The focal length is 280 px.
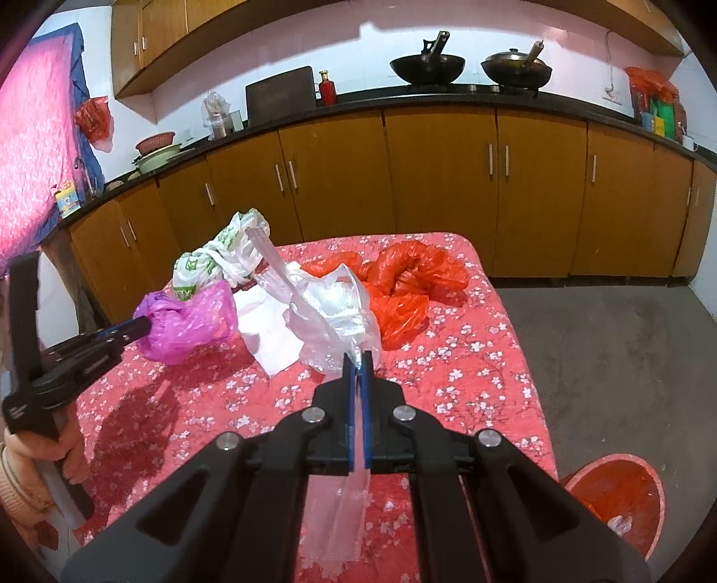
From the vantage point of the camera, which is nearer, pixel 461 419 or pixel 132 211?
pixel 461 419

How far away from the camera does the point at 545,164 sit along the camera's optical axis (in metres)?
0.71

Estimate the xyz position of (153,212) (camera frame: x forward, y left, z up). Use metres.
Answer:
(1.066, 1.020, 0.399)

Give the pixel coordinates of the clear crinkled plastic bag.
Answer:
(332,314)

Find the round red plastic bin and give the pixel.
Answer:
[619,498]

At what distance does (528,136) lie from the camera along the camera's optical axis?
0.68 meters

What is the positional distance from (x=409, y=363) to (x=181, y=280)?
31.4 cm

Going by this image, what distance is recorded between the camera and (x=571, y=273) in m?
0.92

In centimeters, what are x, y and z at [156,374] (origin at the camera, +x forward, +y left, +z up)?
(25.3, 23.8, -9.7)

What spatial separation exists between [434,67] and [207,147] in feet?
3.12

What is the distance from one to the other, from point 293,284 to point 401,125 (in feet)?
2.77

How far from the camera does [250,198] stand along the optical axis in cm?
102.9

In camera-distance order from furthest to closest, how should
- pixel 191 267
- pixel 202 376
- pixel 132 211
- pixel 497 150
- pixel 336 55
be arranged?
pixel 336 55
pixel 132 211
pixel 497 150
pixel 191 267
pixel 202 376

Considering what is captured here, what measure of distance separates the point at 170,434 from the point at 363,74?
155.3 centimetres

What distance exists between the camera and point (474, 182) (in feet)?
2.71

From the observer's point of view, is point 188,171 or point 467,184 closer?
point 467,184

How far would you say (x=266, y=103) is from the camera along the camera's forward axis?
1.20 metres

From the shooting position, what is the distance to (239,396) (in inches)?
8.70

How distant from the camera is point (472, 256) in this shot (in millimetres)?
359
